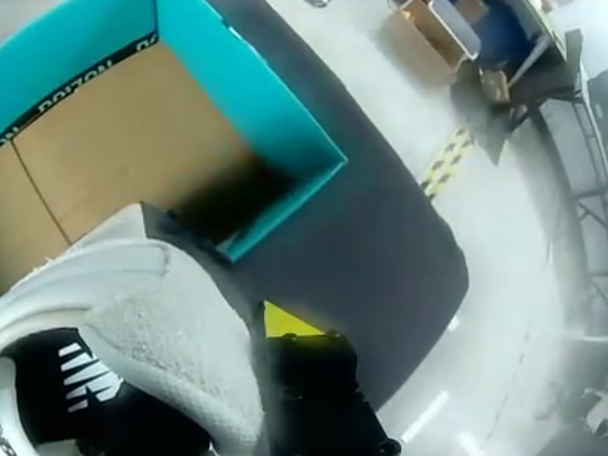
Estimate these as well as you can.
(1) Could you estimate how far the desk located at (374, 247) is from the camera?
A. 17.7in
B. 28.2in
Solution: A. 17.7in
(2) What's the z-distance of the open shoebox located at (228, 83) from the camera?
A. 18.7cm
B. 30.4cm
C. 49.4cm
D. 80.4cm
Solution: B. 30.4cm
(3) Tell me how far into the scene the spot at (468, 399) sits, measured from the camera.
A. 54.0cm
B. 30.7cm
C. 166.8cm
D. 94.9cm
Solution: C. 166.8cm
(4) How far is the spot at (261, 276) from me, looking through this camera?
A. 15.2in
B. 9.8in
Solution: A. 15.2in
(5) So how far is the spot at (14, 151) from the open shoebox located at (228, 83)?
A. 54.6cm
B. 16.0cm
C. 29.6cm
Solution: C. 29.6cm
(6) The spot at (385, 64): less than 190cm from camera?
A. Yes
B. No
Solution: A. Yes
